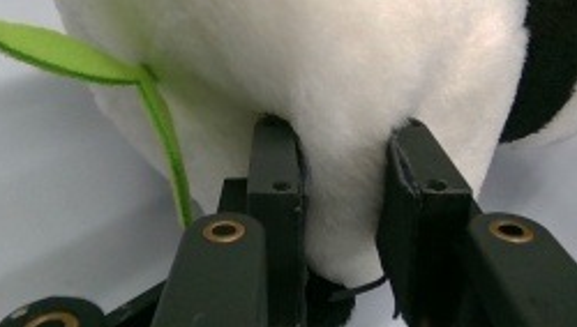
Prompt: how far apart the surface at x=118, y=120 and the surface at x=476, y=226
Response: That's roughly 0.11 meters.

Prompt: Does the surface at x=169, y=14 or the surface at x=118, y=120 sit farther from the camera?
Response: Looks like the surface at x=118, y=120.

Prompt: how far away is the surface at x=38, y=224 from the surface at x=98, y=70
Response: Estimated: 0.07 meters.

Prompt: Depth reading at the surface at x=38, y=224?
Response: Depth: 0.15 meters.

Prompt: depth of the surface at x=291, y=104
Response: It's about 0.09 meters away.

Prompt: What's the camera's distance to the surface at x=476, y=226?
Response: About 0.07 meters from the camera.

Prompt: Estimate the true distance between the surface at x=169, y=14 and the surface at x=291, y=104.
Response: Best guess: 0.03 meters.

